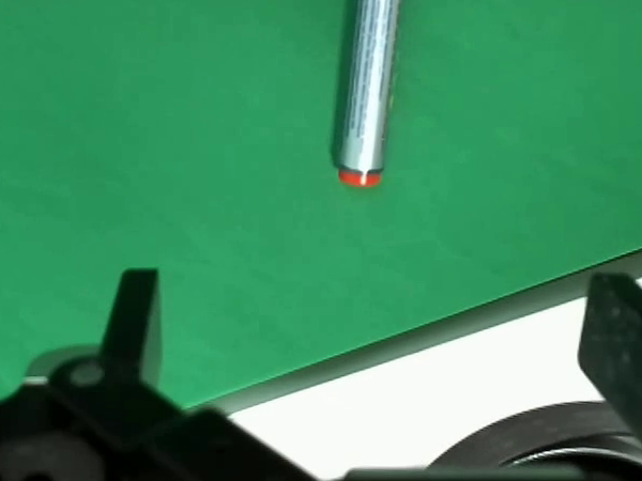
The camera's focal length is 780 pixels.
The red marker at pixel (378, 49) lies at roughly 294mm from the camera.
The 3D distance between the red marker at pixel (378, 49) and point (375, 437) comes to 198mm.
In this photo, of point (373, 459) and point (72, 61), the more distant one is point (373, 459).
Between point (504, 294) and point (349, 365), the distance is 78mm.
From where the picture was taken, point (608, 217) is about 363mm away.
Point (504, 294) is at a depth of 373mm.
